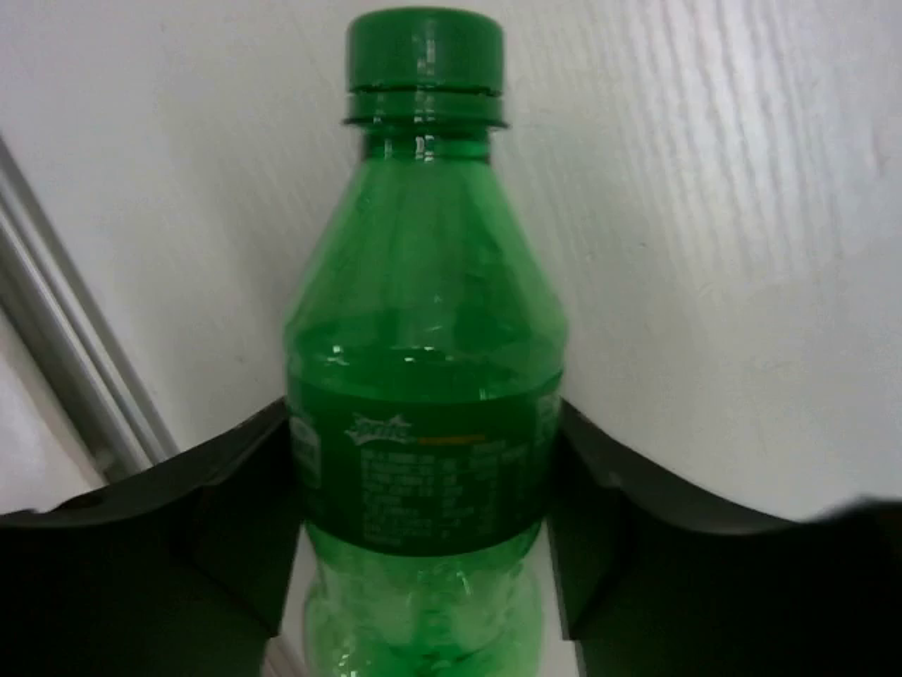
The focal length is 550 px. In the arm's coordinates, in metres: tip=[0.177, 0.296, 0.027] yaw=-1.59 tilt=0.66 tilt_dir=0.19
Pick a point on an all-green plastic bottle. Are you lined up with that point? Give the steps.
All-green plastic bottle: pixel (424, 354)
Spot straight below the gripper: (428, 408)
Offset right in the image: about 0.008 m
Offset up in the image: about 0.028 m
Image right, in the arm's axes = (cos(yaw), sin(yaw)) = (cos(-1.59), sin(-1.59)) = (-0.019, -1.000)
Image up, in the arm's axes = (-sin(yaw), cos(yaw)) = (1.000, -0.019)
Move = offset right * image right + offset up * image up = 0.008 * (-0.019, -1.000) + 0.028 * (1.000, -0.019) = (0.028, -0.009) m
New position = tip + move = (0.177, 0.296) + (0.028, -0.009) = (0.205, 0.287) m
Distance to move = sqrt(0.028^2 + (-0.009)^2) = 0.029 m
Lined up (within 0.02 m)? 0.029 >= 0.02, so no
